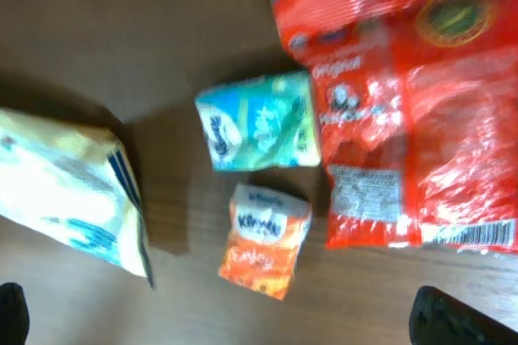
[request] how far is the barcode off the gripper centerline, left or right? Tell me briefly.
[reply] About 141 millimeters right.
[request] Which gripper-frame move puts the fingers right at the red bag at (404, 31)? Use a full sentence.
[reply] The red bag is 88 millimeters right, 49 millimeters up and 123 millimeters forward.
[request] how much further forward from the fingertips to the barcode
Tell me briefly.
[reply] 100 millimeters or so.
